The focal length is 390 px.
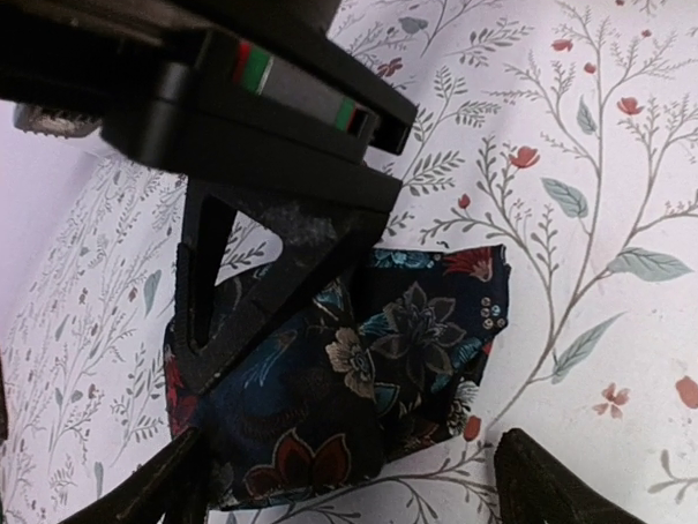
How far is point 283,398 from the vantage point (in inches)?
3.71

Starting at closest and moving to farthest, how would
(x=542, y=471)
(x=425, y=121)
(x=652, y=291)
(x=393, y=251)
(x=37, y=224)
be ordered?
(x=542, y=471) → (x=652, y=291) → (x=393, y=251) → (x=425, y=121) → (x=37, y=224)

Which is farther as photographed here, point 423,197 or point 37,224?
point 37,224

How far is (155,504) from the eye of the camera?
0.210ft

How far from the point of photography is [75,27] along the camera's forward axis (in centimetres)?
3.6

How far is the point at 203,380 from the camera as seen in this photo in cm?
11.1

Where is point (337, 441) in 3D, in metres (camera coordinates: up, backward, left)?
(-0.045, -0.092, 0.003)

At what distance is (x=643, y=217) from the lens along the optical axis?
0.112 metres

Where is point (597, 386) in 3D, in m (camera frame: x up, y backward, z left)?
(-0.038, -0.099, -0.075)

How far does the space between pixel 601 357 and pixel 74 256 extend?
458 mm

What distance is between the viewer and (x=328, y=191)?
0.075 meters

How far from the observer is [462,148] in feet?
0.542

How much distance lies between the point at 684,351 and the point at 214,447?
0.460 feet

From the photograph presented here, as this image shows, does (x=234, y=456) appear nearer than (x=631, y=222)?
Yes

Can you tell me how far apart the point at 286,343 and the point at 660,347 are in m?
0.112

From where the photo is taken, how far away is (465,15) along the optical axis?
0.696ft

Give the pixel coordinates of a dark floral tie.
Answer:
(378, 365)

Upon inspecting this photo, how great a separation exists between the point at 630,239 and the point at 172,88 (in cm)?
13.8
